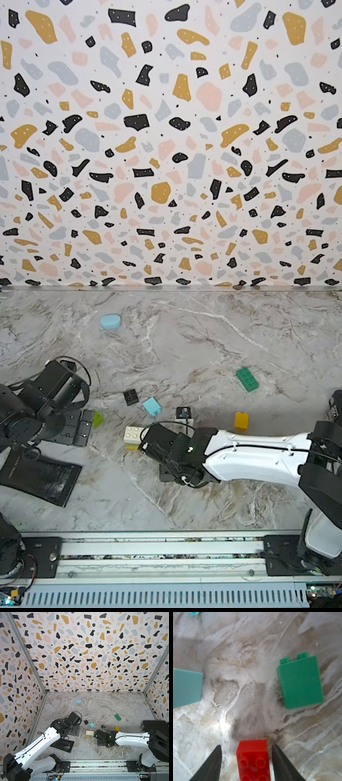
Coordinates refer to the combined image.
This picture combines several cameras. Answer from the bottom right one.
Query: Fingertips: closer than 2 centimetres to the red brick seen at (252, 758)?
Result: Yes
